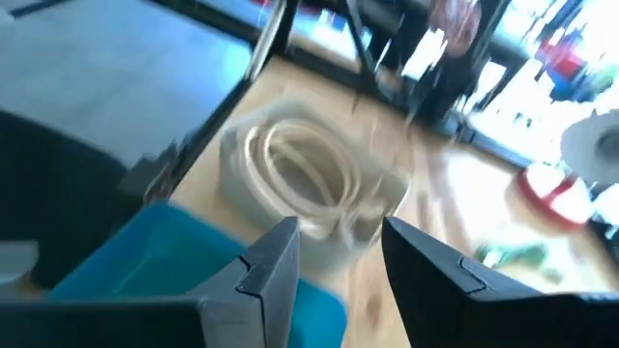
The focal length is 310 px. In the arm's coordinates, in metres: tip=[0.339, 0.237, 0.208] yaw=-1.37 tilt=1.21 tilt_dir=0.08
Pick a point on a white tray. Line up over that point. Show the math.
White tray: at (243, 159)
Where the gripper would land: below the image
Error right in the image: about -0.045 m
Error up in the image: about 0.170 m
Image right, in the arm's axes = (cos(yaw), sin(yaw)) = (cos(-1.37), sin(-1.37)) = (0.199, -0.980)
Image up, in the arm's axes = (-sin(yaw), cos(yaw)) = (0.980, 0.199)
Move = error right * image right + error up * image up = -0.045 * (0.199, -0.980) + 0.170 * (0.980, 0.199) = (0.158, 0.078) m
Goal = tip + move = (0.339, 0.237) + (0.158, 0.078) = (0.497, 0.315) m
Distance to move = sqrt(0.158^2 + 0.078^2) = 0.176 m
Lined up before the move (within 0.02 m)? 0.176 >= 0.02, so no
